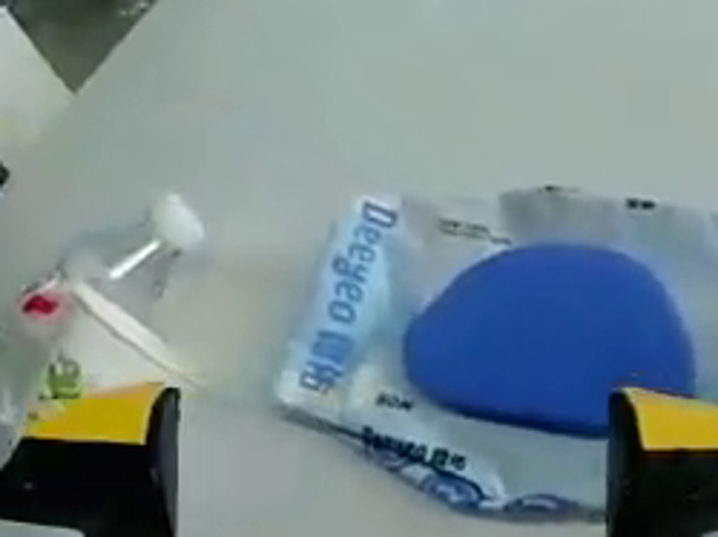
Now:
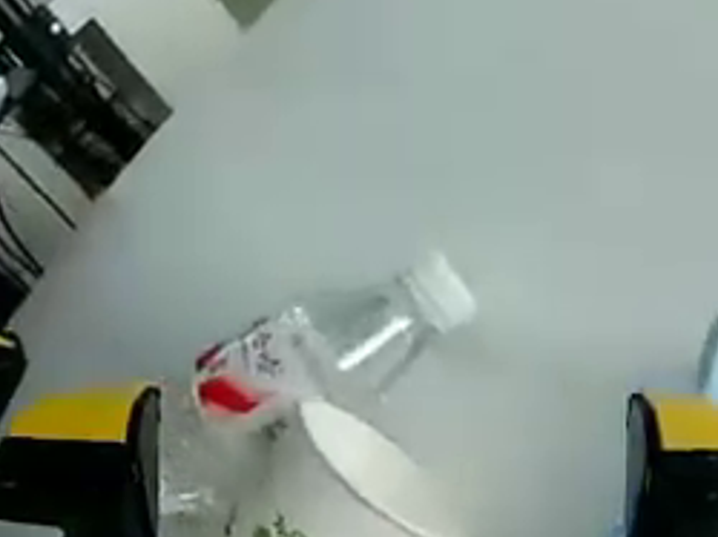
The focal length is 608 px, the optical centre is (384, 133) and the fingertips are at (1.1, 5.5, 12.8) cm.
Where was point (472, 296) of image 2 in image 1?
[201, 222]
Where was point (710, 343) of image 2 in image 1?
[338, 213]
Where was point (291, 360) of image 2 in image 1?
[78, 270]
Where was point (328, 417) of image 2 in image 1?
[101, 300]
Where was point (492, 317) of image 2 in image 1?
[225, 239]
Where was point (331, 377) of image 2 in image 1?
[107, 286]
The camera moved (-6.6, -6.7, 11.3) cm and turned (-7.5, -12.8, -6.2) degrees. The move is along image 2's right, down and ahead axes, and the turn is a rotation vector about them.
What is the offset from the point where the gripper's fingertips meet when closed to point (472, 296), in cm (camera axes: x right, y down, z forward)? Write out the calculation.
Same point in image 1: (201, 222)
Lens distortion: small
Without the rotation = (201, 222) rotated by (7.5, 12.8, 6.2) degrees = (339, 128)
Disparity in y = 128 - 296 = -168 px
Pixels from centre = 128 - 133 = -5 px
Depth = (focal length * move down - pixels from centre * move ahead) / disparity = (608 * (-6.7) - (-5) * 11.3) / (-168) = (-4073.6 - (-56.5)) / (-168) = -4017.1 / (-168) = 23.9 cm
Right of the camera: about 3.5 cm
Down from the camera: about 6.6 cm
From the fingertips = (right, down, depth) - fingertips = (3.5, 6.6, 23.9) - (1.1, 5.5, 12.8) = (2.4, 1.1, 11.1) cm
Between the fingers? no
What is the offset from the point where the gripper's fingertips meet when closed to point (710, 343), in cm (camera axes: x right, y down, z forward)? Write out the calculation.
Same point in image 1: (338, 213)
Lens distortion: too large to triangulate
Depth: about 17.0 cm
Right of the camera: about 10.7 cm
Down from the camera: about 6.9 cm
From the fingertips = (right, down, depth) - fingertips = (10.7, 6.9, 17.0) - (1.1, 5.5, 12.8) = (9.6, 1.4, 4.2) cm
Between the fingers? no
